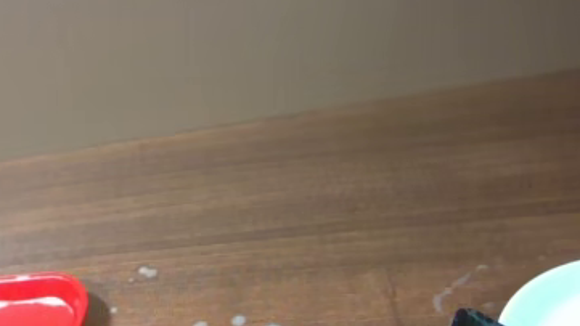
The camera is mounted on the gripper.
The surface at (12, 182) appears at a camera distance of 22.4 in.
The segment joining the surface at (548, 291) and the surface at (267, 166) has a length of 10.9 in.
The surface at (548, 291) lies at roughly 12.8 in from the camera.
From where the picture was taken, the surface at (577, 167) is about 18.7 in away.
